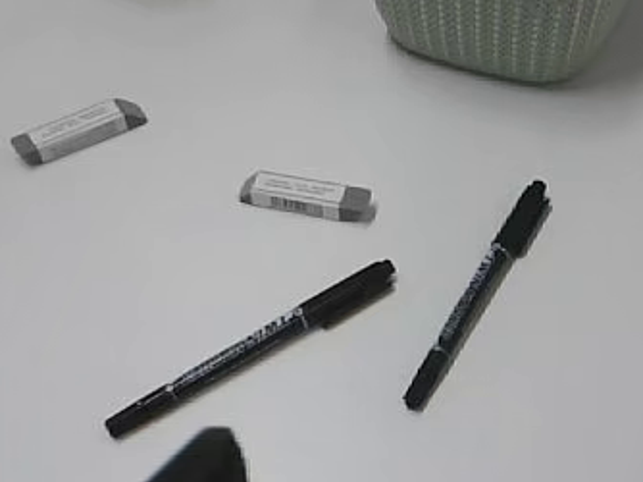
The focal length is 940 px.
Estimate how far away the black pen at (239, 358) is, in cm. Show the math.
Physical span ≈ 13.6 cm
Edge pixels: (110, 432), (395, 270)
Span in pixels = √((395 - 110)² + (432 - 270)²) = 328 px
Distance from the camera = focal length × physical span / span in pixels = 940 × 13.6 / 328 = 39.0 cm
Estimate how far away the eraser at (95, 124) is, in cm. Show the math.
Physical span ≈ 6.1 cm
Edge pixels: (20, 154), (138, 108)
Span in pixels = √((138 - 20)² + (154 - 108)²) = 127 px
Distance from the camera = focal length × physical span / span in pixels = 940 × 6.1 / 127 = 45.1 cm
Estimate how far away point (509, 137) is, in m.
0.49
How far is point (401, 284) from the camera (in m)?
0.43
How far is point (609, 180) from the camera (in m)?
0.47
